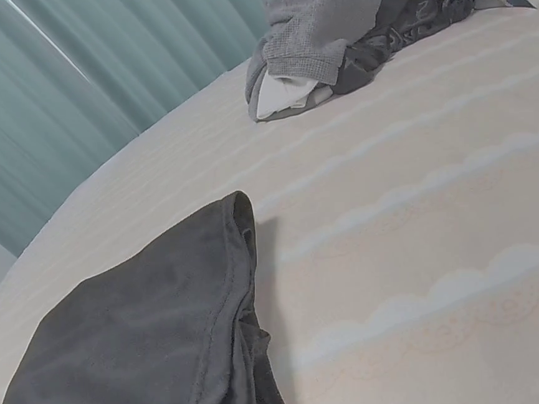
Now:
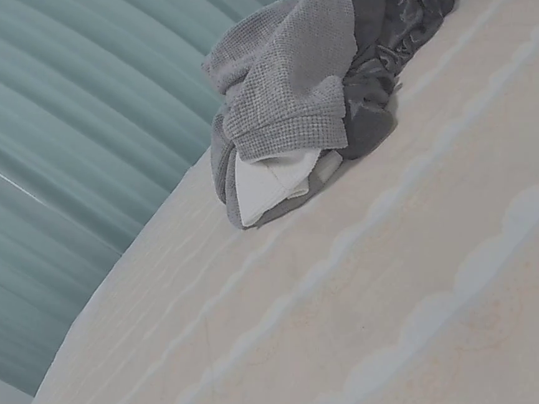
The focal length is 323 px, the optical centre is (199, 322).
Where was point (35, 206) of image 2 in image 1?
[65, 69]
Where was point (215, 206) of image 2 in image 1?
[240, 105]
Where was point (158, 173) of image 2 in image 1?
[194, 69]
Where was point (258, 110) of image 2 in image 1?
[287, 46]
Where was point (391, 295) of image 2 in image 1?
[318, 155]
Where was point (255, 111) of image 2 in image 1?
[285, 46]
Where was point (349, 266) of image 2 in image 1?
[306, 144]
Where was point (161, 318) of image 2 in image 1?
[178, 171]
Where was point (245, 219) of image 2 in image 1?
[259, 115]
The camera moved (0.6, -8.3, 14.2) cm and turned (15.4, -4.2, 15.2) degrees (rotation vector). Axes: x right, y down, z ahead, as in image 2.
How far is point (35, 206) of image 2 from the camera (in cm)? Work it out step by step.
Same point in image 1: (65, 69)
Lens distortion: too large to triangulate
Depth by eye ≈ 152.9 cm
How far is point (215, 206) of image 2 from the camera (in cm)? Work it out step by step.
Same point in image 1: (240, 105)
Lens distortion: too large to triangulate
Depth by eye ≈ 45.6 cm
